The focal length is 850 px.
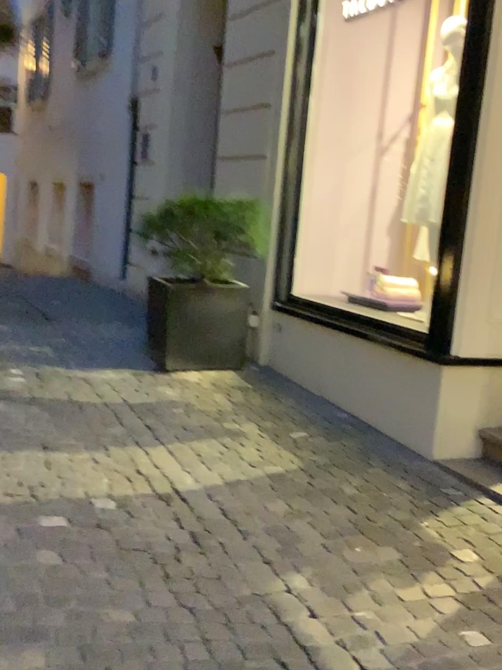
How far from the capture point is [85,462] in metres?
3.91

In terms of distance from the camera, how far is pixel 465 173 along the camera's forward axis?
14.0 ft

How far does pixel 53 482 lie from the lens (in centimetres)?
360

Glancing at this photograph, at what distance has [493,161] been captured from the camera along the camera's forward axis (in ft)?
14.2

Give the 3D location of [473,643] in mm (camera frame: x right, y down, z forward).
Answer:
(706, 975, 2688)

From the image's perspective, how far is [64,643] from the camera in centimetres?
240

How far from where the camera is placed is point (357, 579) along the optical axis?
3.07 metres

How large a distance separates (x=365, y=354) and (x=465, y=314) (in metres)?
0.71

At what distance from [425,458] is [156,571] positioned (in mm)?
1923

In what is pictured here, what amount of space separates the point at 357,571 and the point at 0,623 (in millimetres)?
1292

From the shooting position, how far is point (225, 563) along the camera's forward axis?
3.11 metres

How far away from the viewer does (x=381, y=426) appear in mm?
4700

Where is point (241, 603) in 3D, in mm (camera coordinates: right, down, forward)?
(-30, 879, 2817)

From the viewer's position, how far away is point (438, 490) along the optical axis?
3967mm

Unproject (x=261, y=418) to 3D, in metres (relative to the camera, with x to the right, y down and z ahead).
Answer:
(0.06, 0.49, 4.99)
